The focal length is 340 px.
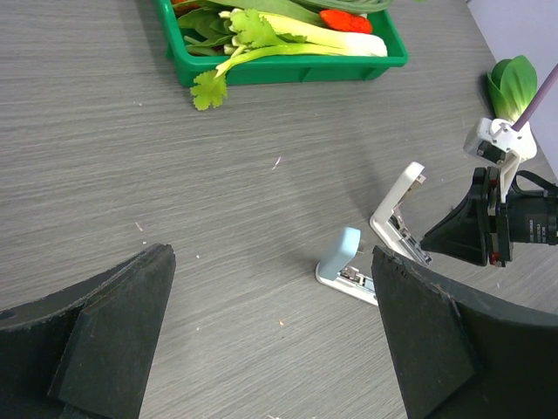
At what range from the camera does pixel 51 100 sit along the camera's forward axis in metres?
0.349

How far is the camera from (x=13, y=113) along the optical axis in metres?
0.331

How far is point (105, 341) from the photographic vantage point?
0.294ft

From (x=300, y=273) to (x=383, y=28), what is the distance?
0.422m

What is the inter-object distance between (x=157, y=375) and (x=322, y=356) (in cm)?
17.8

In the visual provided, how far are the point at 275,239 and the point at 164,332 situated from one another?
15.7 centimetres

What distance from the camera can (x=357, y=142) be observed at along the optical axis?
517 millimetres

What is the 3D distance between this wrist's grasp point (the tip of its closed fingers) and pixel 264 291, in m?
0.245

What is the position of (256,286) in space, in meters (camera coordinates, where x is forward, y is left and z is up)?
(0.381, 0.026, -0.084)

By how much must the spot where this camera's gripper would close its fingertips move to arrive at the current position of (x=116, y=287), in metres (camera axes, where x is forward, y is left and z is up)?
(-0.053, 0.043, -0.003)

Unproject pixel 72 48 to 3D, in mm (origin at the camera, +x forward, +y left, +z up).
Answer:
(376, 230, 181)

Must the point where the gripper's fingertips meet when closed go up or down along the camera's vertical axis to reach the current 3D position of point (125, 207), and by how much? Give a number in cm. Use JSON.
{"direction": "up", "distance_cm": 2.2}

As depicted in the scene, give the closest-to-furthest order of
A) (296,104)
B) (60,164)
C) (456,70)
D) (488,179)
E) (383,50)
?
(60,164) → (488,179) → (296,104) → (383,50) → (456,70)

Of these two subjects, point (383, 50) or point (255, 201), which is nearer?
point (255, 201)

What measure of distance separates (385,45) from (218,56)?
30.2cm

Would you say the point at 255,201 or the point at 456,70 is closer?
the point at 255,201

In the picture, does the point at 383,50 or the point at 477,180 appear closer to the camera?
the point at 477,180

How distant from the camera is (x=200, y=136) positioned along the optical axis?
16.12 inches

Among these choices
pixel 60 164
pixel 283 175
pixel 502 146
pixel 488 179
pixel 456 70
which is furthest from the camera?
pixel 456 70

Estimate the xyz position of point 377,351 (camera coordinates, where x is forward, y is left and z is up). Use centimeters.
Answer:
(42.0, -12.0, -17.2)

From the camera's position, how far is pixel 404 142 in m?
0.564

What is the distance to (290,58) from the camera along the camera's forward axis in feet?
1.385

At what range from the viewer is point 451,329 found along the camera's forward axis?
8.4 centimetres

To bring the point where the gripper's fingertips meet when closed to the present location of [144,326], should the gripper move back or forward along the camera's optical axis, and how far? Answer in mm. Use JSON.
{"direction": "back", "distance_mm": 34}

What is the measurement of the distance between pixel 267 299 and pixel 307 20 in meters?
0.365

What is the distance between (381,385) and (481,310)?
1.267ft

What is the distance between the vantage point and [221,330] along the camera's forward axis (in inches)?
13.82
